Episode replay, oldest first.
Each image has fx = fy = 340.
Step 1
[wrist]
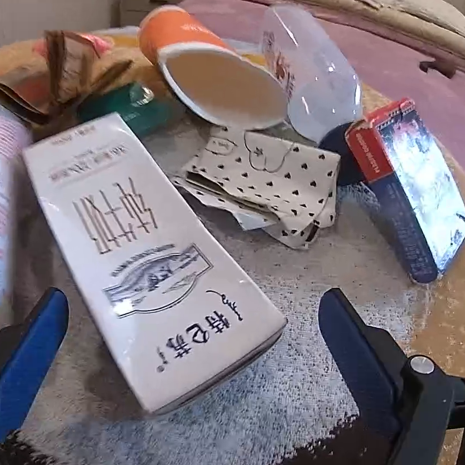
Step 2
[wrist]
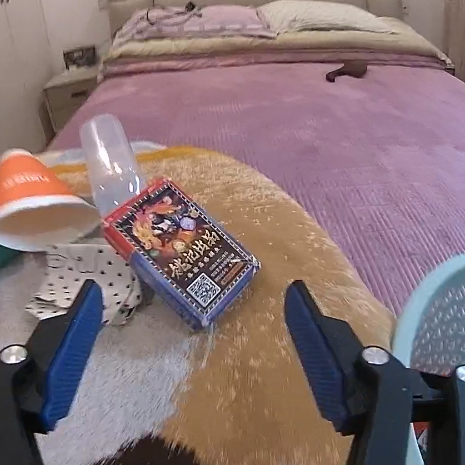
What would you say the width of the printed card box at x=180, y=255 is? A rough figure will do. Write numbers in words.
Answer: Six centimetres.
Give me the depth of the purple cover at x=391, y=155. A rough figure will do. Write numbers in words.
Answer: Seventy-one centimetres.
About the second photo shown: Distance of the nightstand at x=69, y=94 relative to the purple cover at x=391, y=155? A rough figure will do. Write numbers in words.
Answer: One hundred eighty-six centimetres.
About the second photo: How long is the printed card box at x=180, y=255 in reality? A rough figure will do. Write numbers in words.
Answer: Nine centimetres.
